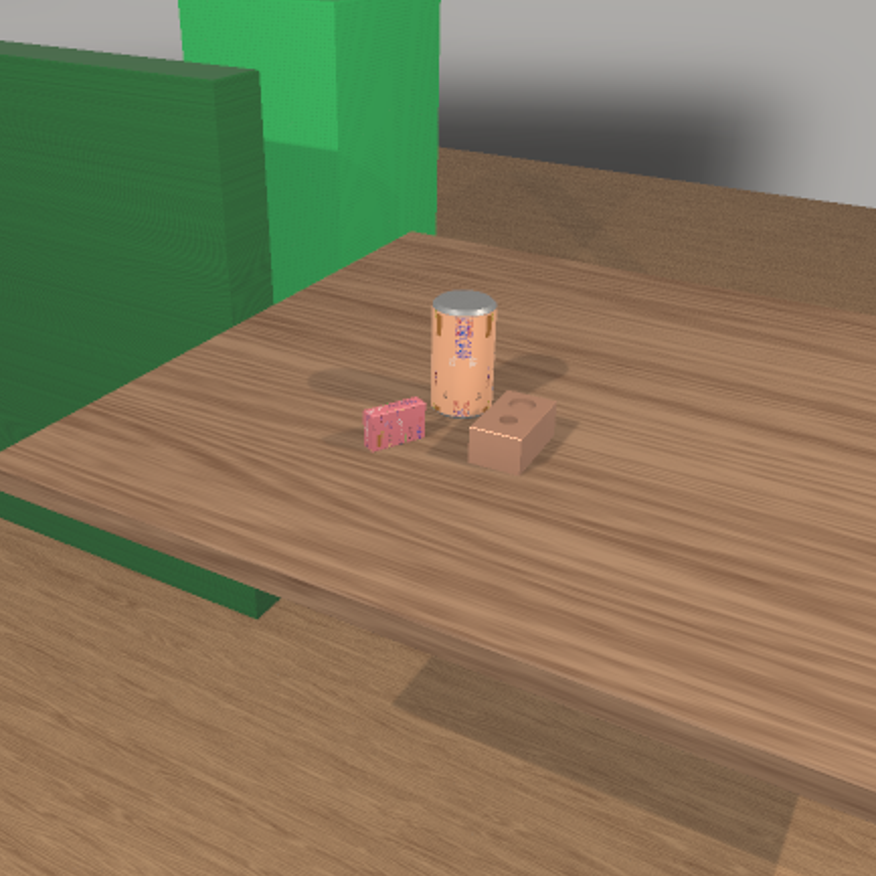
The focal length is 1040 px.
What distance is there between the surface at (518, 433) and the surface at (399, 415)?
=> Around 4.9 inches
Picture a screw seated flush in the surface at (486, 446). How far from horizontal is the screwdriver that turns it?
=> Around 0 deg
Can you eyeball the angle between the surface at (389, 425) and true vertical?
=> Around 0 deg
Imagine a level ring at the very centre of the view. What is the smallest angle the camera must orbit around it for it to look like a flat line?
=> Around 29 deg
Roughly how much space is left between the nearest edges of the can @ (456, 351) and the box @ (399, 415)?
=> Around 1.6 inches
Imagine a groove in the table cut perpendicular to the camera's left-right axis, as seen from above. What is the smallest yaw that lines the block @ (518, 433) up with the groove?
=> Around 26 deg
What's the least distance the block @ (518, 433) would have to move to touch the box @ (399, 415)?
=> Around 2.4 inches
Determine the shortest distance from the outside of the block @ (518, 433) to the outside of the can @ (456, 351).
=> Around 1.1 inches
